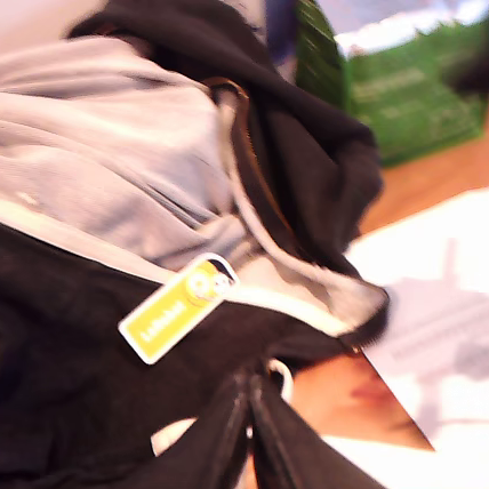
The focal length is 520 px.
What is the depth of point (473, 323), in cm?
38.7
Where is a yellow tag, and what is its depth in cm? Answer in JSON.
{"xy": [168, 314], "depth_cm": 37.5}
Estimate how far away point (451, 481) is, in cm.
31.3
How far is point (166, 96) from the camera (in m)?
0.395
